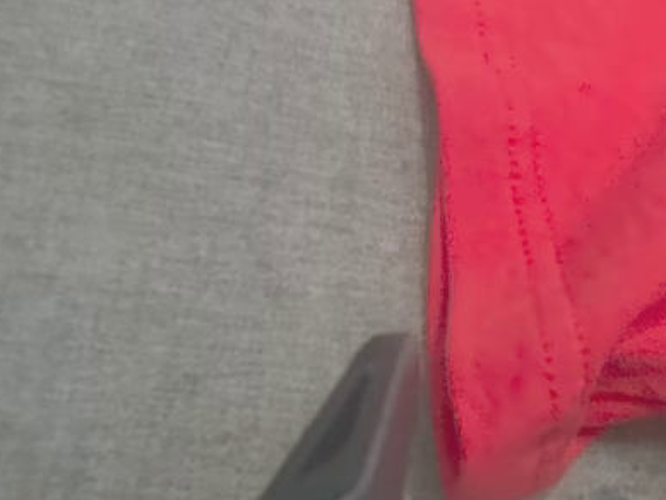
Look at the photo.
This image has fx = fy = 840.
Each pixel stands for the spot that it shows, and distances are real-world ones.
Measure the straight-line distance from pixel <21, 223> to pixel <523, 59>.
Answer:
8.8 centimetres
Measure the straight-line distance from pixel <24, 303> to pixel <444, 134>.
Answer:
6.7 centimetres
Measure the straight-line distance from pixel <471, 357> to pixel <2, 362>.
Answer:
6.2 centimetres
I need to know if pixel <24, 303> is closer than 5.4 centimetres to the camera. Reply YES or NO.
Answer:
NO
Range to pixel <523, 59>?
Answer:
16.0 centimetres
what depth is pixel <2, 362> at
Answer:
13.0 centimetres
From the camera, how far is pixel <471, 357>?
Answer:
12.3 centimetres
Can you tell how far pixel <444, 134> is from the camera?
Answer:
14.8 centimetres
